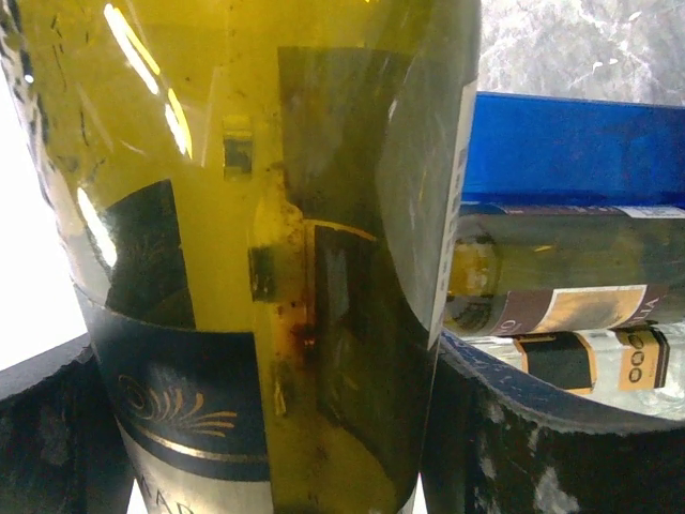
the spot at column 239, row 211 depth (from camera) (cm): 6
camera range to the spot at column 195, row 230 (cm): 6
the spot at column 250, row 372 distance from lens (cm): 7
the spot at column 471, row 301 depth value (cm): 24
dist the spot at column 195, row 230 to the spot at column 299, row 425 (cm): 4
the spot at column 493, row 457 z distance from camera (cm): 8
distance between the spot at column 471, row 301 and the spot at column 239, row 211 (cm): 20
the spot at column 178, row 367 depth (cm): 7
